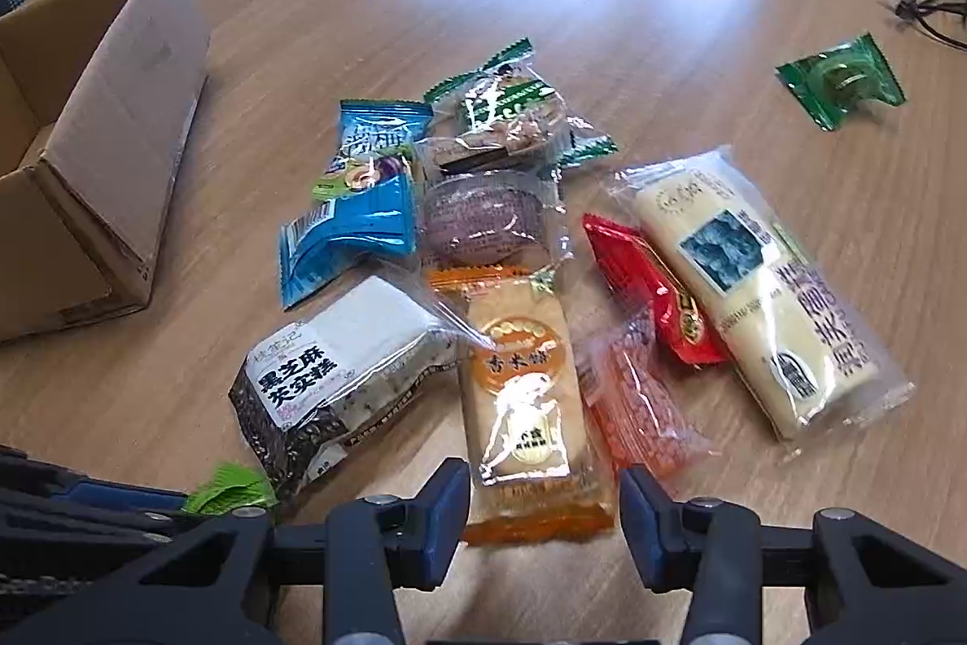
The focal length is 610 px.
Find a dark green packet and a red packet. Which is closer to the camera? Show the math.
Dark green packet: at (841, 78), depth ~ 28.7 cm
Red packet: at (649, 288), depth ~ 21.6 cm
Comparison: 21.6 < 28.7
Closer to the camera: red packet
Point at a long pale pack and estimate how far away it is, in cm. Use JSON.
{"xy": [763, 288], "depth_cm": 21.0}
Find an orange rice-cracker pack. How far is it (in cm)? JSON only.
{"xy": [527, 394], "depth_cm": 19.1}
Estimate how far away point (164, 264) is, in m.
0.252
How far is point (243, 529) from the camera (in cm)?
8.1
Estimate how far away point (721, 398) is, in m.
0.215
